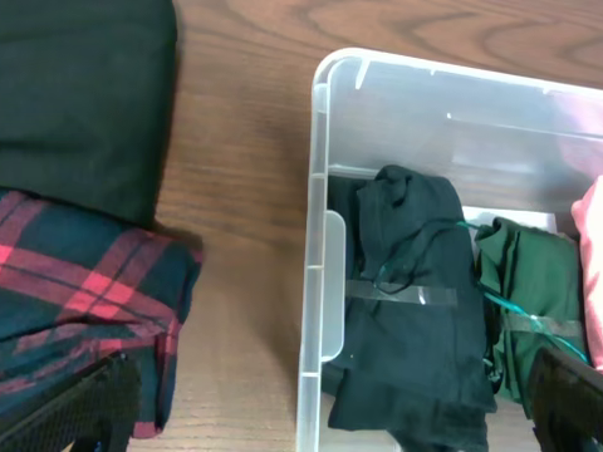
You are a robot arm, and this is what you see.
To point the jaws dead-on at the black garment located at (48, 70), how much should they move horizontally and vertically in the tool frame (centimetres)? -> 20.4 cm left and 4.4 cm up.
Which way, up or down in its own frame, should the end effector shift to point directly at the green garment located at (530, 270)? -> Down.
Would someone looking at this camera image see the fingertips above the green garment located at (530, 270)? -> No.
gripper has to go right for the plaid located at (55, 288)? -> No.
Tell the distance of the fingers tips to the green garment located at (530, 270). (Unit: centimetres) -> 25.9 cm.
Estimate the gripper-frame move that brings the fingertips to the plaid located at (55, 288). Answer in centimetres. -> 17.0 cm left, 7.5 cm down and 14.0 cm forward.
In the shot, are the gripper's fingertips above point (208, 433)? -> Yes.
